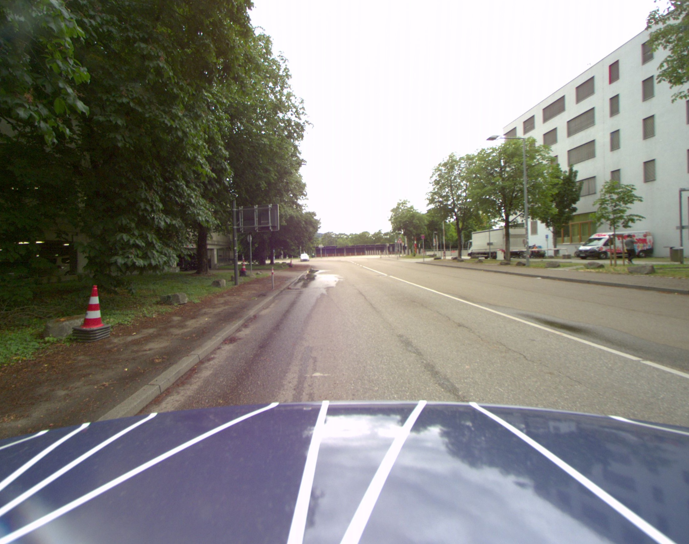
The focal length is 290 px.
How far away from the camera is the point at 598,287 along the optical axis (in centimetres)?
1127

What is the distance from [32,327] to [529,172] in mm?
27415

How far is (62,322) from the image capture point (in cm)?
599

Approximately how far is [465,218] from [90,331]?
100 ft

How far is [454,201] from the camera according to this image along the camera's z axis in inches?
1121

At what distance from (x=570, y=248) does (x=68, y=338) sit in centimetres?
4483

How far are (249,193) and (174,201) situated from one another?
37.6 feet

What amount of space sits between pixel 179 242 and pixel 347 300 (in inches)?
228

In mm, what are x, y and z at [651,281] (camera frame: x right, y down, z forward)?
(11151, 331, 11301)

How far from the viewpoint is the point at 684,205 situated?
25.2 metres

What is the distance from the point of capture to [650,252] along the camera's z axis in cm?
2738

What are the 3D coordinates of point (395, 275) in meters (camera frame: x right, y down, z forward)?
(3.28, 0.24, 19.28)

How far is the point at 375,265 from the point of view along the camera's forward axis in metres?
32.4

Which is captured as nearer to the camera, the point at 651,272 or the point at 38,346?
the point at 38,346

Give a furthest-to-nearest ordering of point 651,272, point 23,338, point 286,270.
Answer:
point 286,270 > point 651,272 > point 23,338

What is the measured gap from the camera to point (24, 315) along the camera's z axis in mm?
6238

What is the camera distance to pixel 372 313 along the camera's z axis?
8229mm

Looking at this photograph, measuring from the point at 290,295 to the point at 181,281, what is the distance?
252 inches

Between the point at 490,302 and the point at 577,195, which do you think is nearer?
the point at 490,302

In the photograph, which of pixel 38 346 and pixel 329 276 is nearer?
pixel 38 346

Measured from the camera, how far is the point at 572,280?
1274 cm

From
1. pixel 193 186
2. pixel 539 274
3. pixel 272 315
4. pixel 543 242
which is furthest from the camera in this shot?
pixel 543 242

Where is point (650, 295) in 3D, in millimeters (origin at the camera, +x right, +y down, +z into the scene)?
(9326, 691, 9489)
